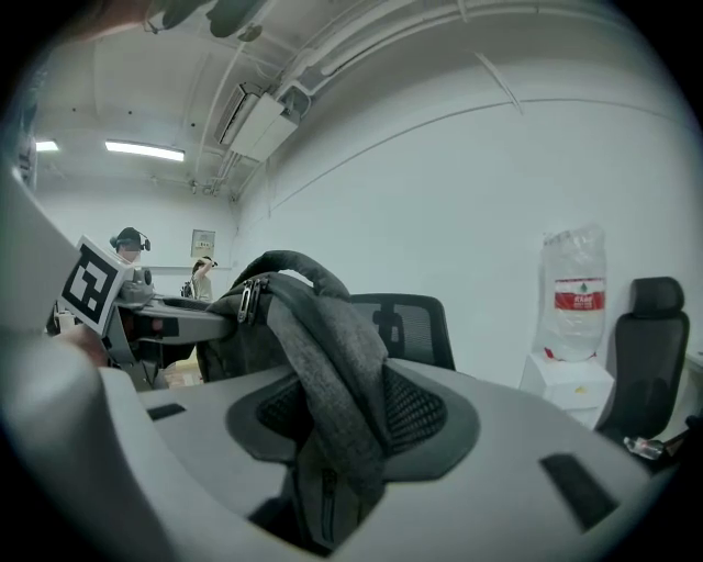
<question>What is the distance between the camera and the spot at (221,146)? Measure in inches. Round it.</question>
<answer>60 inches</answer>
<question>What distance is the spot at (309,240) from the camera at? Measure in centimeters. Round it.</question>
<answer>128 centimeters</answer>
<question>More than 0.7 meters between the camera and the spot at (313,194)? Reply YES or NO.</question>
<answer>YES</answer>
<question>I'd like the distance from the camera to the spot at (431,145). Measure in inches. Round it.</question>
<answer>26 inches</answer>
